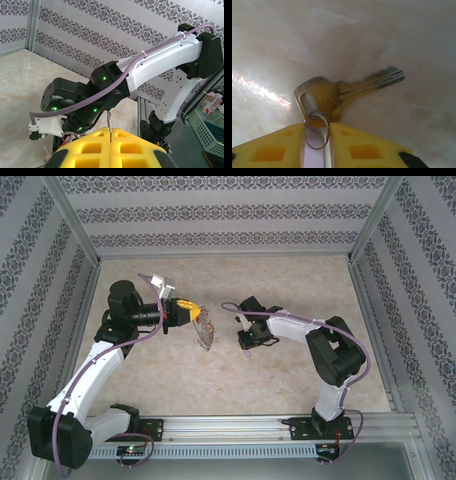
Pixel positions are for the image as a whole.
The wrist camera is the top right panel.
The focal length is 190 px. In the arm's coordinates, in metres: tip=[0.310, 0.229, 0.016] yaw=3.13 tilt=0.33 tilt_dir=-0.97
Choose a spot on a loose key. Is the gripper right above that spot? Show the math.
Loose key: at (341, 91)
Going straight down, the gripper lands at: (319, 126)
Error right in the picture ≈ 0.011 m
Error up in the picture ≈ 0.019 m
Picture right, in the arm's axes = (cos(yaw), sin(yaw)) = (cos(3.13), sin(3.13)) = (-1.000, 0.012)
Picture up, in the arm's axes = (-sin(yaw), cos(yaw)) = (-0.012, -1.000)
Move = error right × picture right + error up × picture up = 0.011 × (-1.000, 0.012) + 0.019 × (-0.012, -1.000) = (-0.011, -0.019) m
New position = tip + move = (0.310, 0.229) + (-0.011, -0.019) = (0.299, 0.210) m
Length of the move = √((-0.011)² + (-0.019)²) = 0.022 m
Lined up (within 0.02 m)? 0.022 ≥ 0.02, so no
